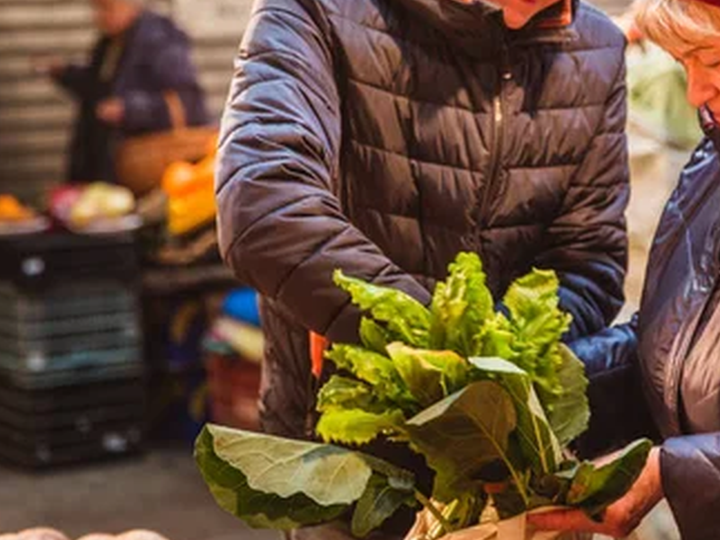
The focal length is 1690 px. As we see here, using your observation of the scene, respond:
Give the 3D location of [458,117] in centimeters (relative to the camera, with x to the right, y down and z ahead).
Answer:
(15, -23, 258)

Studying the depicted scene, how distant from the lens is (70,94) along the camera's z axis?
1053cm

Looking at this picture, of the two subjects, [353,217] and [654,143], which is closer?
[353,217]

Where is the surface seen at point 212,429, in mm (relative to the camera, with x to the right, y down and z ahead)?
(-181, 197, 2105)

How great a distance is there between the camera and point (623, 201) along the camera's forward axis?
2.78 metres

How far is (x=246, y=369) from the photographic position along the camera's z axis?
23.8 ft

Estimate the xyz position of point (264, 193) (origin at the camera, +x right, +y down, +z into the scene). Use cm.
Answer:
(-13, -10, 228)

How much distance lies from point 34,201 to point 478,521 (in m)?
8.91

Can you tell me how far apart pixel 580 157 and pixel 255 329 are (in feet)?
14.5

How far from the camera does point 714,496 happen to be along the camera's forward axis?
203 cm

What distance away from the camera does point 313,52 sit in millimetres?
2514

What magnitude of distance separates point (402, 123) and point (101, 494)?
484 cm

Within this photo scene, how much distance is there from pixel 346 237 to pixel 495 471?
15.2 inches

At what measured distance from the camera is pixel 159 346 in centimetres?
794

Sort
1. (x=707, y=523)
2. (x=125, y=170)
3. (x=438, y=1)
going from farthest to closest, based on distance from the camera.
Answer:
(x=125, y=170), (x=438, y=1), (x=707, y=523)

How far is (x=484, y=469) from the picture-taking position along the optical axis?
6.93 ft

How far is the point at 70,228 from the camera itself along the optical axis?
7542 mm

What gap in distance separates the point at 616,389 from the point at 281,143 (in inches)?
23.7

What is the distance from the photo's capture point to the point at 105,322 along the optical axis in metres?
7.55

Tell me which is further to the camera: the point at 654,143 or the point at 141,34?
the point at 141,34

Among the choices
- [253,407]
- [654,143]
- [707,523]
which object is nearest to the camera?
[707,523]

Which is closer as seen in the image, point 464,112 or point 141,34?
point 464,112

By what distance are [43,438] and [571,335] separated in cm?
531
